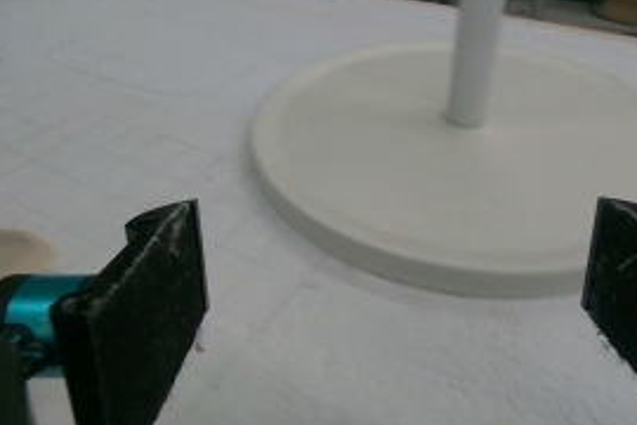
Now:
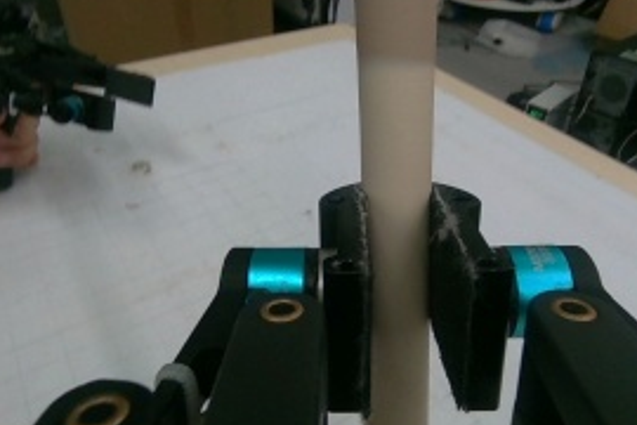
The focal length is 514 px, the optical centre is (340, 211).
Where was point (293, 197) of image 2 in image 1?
out of view
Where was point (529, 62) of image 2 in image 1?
hidden
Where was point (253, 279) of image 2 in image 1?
on the gripper
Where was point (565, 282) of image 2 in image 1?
on the gripper
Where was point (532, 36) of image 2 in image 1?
out of view
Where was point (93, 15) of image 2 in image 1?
out of view
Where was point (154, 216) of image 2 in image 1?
out of view
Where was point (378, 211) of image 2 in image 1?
moved
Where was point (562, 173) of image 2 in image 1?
out of view
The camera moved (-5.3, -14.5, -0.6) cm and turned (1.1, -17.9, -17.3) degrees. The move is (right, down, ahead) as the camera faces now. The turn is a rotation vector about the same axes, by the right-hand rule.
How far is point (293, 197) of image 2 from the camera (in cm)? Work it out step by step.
Match in image 1: out of view, so can't triangulate
Depth ~ 41.5 cm
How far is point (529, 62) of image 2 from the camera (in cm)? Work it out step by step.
Match in image 1: hidden, so can't triangulate
Depth ~ 233.4 cm
